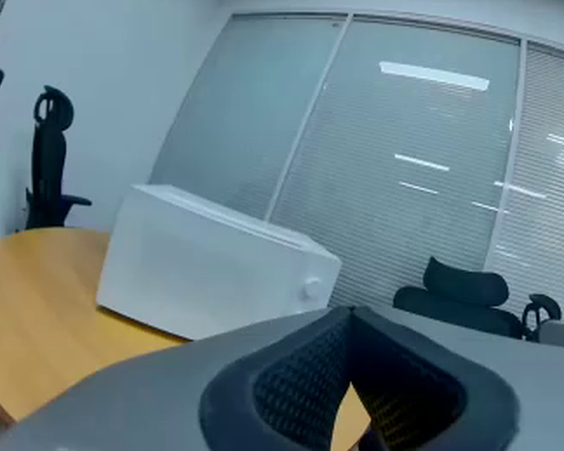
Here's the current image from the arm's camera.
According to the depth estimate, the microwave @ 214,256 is 50.8 centimetres from the camera.
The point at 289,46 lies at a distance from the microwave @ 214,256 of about 161.8 centimetres.
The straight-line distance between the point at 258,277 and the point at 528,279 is 113.3 centimetres.
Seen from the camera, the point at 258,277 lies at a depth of 52.7 centimetres.
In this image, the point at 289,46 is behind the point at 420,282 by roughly 45.3 centimetres.
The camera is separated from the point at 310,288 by 54.6 centimetres.
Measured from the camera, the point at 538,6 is 74.7 centimetres away.
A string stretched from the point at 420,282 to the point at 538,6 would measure 185.9 centimetres.
